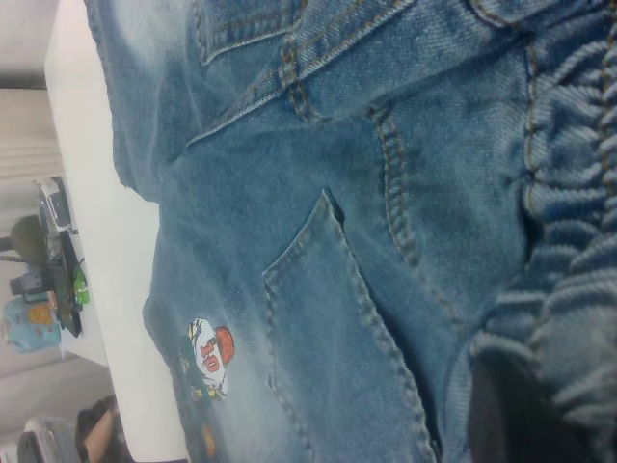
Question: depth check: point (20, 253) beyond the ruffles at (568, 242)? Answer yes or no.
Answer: Yes

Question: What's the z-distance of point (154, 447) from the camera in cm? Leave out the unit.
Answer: 70.2

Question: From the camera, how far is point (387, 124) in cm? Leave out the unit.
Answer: 19.4

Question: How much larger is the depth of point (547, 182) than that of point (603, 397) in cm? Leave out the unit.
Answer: 3.6

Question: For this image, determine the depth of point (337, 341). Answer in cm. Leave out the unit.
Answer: 26.1

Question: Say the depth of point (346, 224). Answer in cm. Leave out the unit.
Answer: 22.9

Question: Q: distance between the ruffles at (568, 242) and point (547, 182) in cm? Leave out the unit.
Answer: 1.6

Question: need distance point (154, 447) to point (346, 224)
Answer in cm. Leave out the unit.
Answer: 57.0

